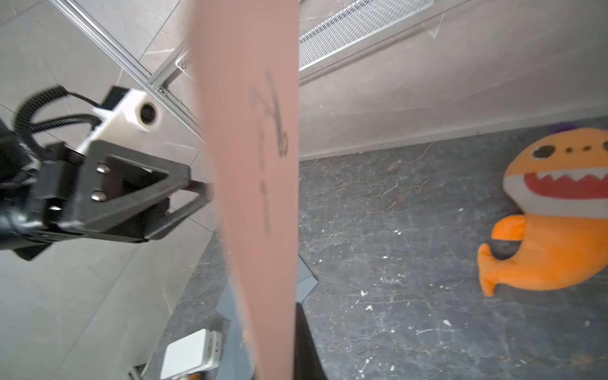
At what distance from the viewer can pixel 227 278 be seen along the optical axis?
2.023 ft

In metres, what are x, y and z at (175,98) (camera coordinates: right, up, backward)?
(-0.406, 0.298, -0.736)

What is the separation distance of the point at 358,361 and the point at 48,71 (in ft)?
3.01

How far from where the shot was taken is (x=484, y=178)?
38.2 centimetres

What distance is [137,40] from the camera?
585mm

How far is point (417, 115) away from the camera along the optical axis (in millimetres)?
481

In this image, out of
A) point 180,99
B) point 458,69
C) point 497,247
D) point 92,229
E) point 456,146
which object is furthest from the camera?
point 180,99

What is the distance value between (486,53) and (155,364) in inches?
39.46

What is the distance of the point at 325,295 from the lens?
431 mm

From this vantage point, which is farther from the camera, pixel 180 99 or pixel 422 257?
pixel 180 99

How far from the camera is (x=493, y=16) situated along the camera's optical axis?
31.5cm

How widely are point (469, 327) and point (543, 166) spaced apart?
22.3 centimetres

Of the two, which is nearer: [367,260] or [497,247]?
[497,247]

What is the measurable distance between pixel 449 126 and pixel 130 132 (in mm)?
582

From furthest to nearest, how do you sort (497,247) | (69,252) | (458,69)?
(69,252) → (458,69) → (497,247)

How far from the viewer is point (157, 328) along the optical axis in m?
0.70

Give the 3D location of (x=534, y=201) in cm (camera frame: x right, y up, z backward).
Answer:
(31.9, -1.3, -28.1)

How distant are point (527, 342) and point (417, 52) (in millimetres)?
429

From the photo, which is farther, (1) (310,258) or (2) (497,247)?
(1) (310,258)

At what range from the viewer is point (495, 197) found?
1.175ft

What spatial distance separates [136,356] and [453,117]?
105.9cm

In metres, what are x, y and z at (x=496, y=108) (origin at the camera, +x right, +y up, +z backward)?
(0.396, 0.150, -0.414)

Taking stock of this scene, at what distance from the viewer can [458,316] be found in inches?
12.11
